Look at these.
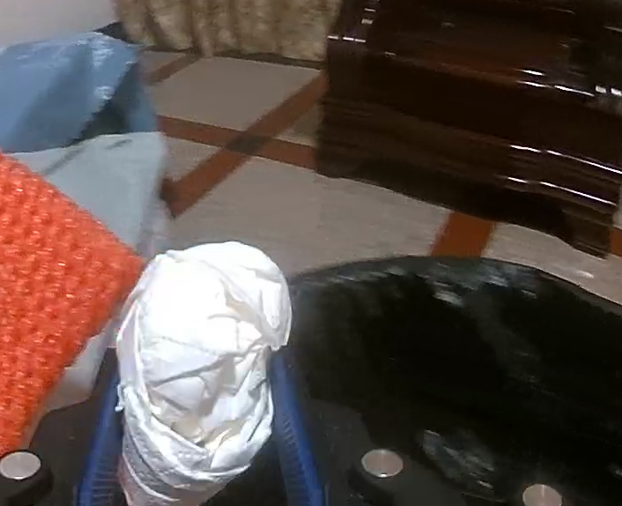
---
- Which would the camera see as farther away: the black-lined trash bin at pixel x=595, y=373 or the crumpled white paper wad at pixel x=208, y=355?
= black-lined trash bin
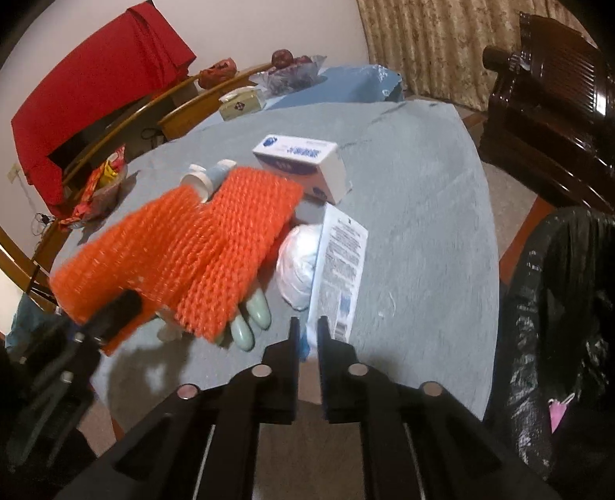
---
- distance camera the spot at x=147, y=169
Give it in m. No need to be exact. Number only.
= 0.6
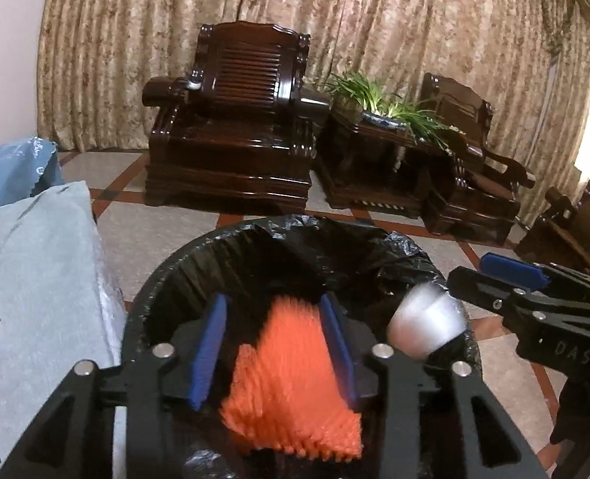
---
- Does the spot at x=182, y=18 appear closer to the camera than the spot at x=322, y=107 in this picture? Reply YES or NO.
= NO
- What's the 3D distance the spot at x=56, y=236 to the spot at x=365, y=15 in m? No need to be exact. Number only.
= 2.1
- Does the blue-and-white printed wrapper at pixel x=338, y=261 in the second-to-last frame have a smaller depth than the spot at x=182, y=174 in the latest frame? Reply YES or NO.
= YES
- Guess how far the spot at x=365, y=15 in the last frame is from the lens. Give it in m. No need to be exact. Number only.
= 1.4
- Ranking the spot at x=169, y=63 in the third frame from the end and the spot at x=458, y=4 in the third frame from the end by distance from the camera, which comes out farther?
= spot at x=169, y=63 in the third frame from the end
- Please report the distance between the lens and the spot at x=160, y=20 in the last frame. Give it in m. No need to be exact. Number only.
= 1.3
